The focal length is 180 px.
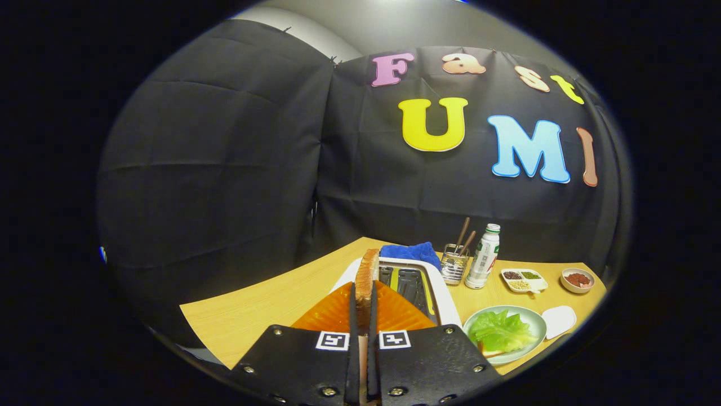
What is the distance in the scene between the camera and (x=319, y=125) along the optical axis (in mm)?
910

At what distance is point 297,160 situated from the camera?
85.4 cm

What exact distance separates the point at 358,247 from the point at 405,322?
2.094 ft

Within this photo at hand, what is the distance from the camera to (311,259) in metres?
1.064

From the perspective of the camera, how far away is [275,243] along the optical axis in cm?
81.7

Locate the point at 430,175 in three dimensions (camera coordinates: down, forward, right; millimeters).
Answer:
(-162, 702, 260)

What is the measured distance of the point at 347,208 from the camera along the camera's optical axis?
91.5 cm

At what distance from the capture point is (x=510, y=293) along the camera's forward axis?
0.335m

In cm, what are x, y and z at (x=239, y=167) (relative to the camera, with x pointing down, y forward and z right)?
(-19.4, 59.2, -50.8)

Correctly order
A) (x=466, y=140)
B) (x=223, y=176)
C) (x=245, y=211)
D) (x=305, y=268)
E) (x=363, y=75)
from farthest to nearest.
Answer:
1. (x=363, y=75)
2. (x=245, y=211)
3. (x=466, y=140)
4. (x=223, y=176)
5. (x=305, y=268)

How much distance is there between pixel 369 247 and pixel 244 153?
0.678 meters

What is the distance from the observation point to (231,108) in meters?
0.464

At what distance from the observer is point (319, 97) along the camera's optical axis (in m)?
0.849

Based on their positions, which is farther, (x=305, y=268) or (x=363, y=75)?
(x=363, y=75)

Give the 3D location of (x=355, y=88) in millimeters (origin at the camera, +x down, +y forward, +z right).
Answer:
(-800, 840, -63)

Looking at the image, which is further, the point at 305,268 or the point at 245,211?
the point at 245,211

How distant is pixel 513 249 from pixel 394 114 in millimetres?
855

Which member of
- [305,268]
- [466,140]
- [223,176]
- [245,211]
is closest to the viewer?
[305,268]

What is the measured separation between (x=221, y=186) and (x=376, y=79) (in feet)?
3.234

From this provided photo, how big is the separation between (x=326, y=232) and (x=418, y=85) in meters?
1.021

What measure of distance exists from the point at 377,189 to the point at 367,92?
0.627m

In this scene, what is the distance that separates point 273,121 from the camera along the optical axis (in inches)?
26.35

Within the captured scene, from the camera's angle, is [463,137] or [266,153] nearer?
[463,137]
